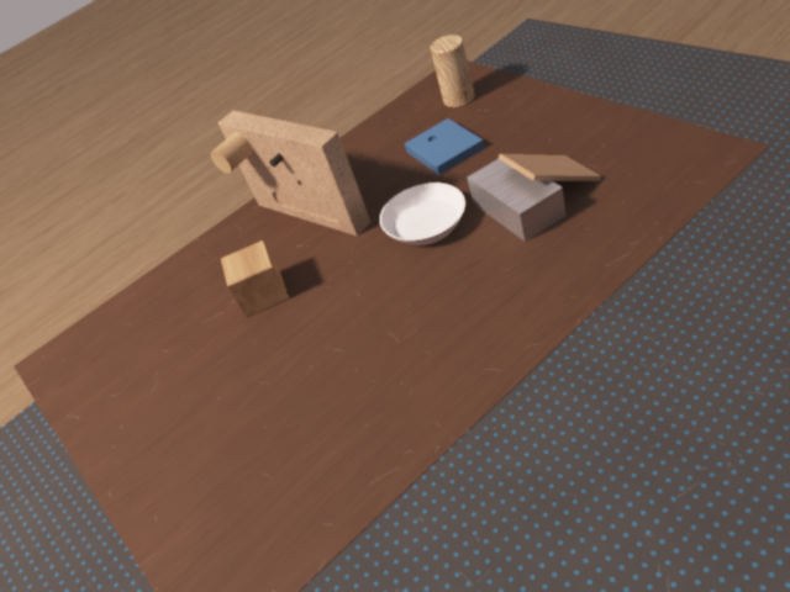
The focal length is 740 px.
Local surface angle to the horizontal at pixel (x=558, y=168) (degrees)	31°
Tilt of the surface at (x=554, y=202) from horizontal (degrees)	90°
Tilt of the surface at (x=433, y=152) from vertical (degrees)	90°
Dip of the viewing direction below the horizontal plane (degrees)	43°
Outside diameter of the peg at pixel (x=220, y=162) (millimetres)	28 millimetres
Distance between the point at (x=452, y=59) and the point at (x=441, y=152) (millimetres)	122 millimetres
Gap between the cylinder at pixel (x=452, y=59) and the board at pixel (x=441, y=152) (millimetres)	41 millimetres
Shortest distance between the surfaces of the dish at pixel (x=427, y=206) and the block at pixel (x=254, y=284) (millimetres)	114 millimetres
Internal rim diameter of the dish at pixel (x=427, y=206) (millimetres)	86 millimetres
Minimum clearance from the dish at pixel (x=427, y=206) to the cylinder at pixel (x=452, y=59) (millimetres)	175 millimetres
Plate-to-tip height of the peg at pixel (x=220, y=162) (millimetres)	34 millimetres
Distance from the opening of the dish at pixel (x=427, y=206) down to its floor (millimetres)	15 millimetres
